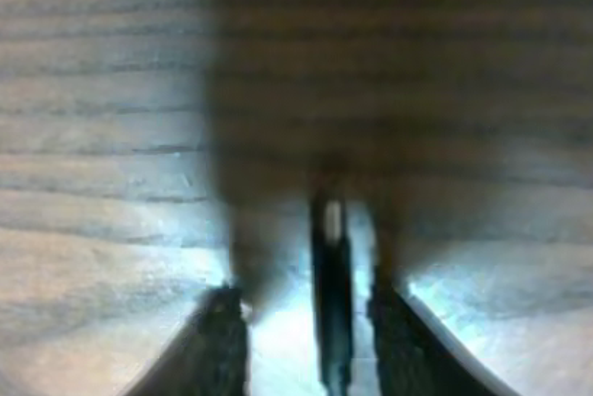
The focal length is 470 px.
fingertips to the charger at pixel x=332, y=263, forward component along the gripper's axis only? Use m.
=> 0.006 m
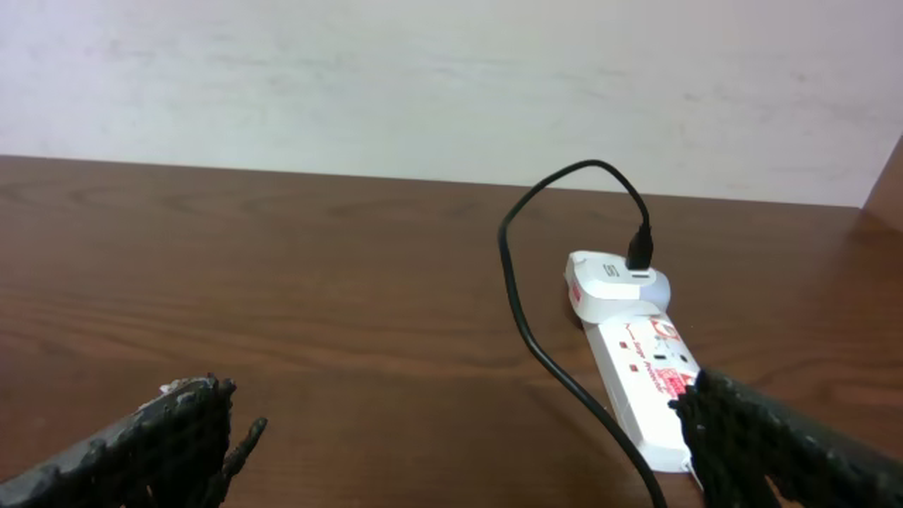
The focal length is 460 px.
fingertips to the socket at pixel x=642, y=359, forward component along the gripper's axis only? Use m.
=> 0.184 m
